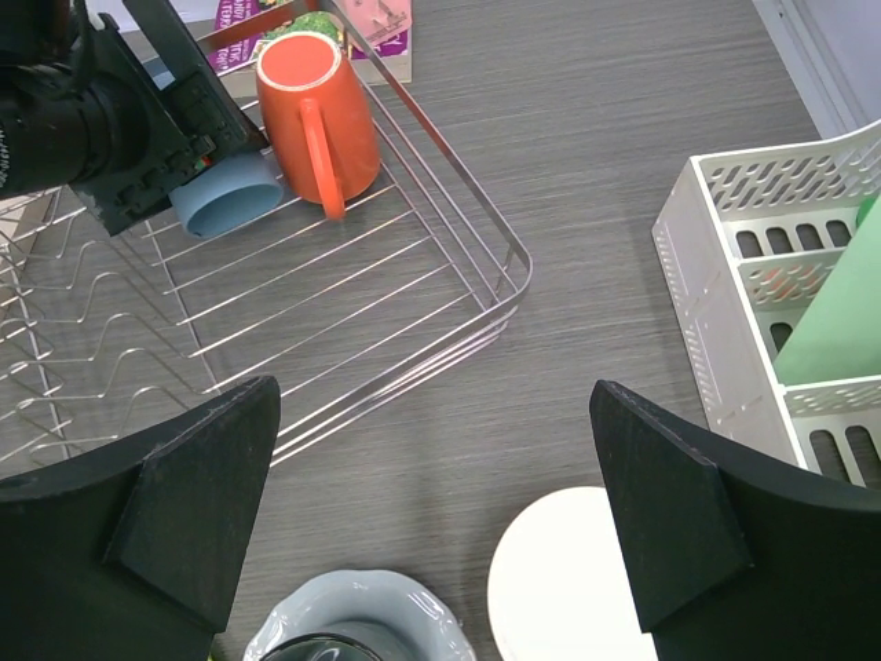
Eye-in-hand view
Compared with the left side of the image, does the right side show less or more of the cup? less
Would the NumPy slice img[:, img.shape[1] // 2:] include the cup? no
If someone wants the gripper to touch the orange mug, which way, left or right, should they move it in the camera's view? left
